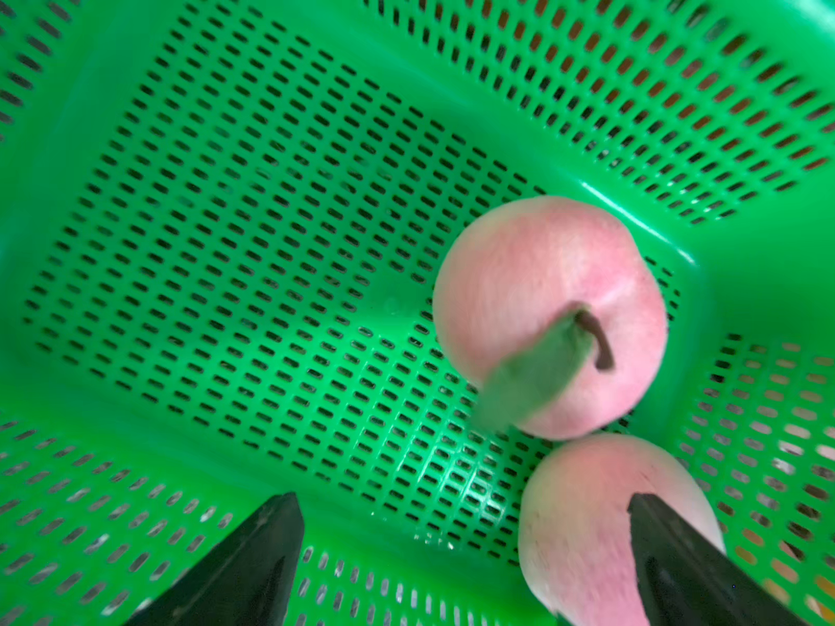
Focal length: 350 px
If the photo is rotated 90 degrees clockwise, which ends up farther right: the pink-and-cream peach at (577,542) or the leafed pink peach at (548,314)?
The leafed pink peach.
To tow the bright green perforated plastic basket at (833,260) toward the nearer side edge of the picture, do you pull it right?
Yes.
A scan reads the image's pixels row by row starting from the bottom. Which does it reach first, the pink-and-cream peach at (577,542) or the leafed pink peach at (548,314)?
The pink-and-cream peach.
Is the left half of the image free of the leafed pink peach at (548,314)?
Yes.
